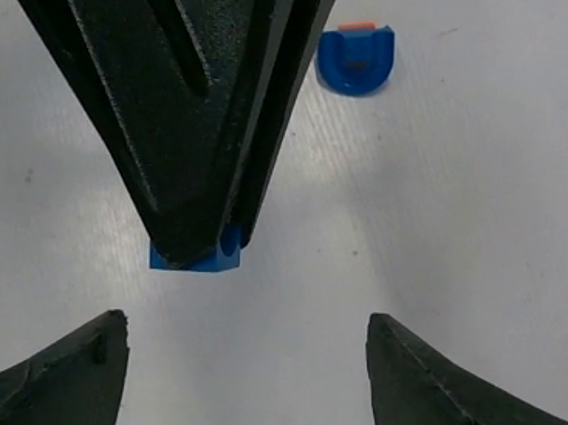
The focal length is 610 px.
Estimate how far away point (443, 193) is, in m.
0.392
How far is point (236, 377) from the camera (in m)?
0.387
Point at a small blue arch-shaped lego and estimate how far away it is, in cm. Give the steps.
Location: (355, 56)
Edges: (355, 25), (355, 95)
Apparent size = 95 - 25 = 70 px
Physical size ≈ 4.3 cm
Depth = focal length × physical size / apparent size = 610 × 4.3 / 70 = 37.5 cm
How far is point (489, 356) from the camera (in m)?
0.381
